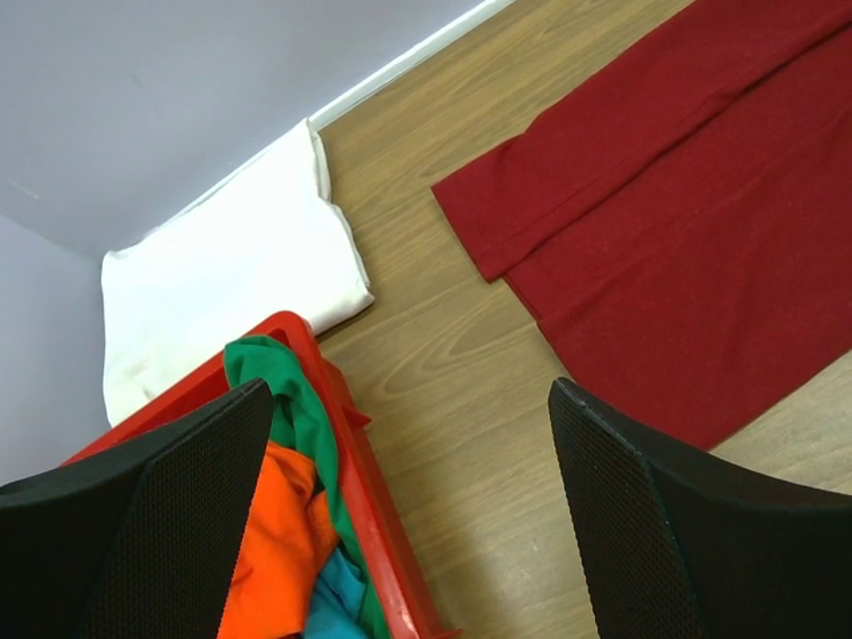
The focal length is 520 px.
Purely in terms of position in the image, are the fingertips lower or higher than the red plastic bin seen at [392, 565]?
higher
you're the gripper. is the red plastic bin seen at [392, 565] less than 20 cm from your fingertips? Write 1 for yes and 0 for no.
1
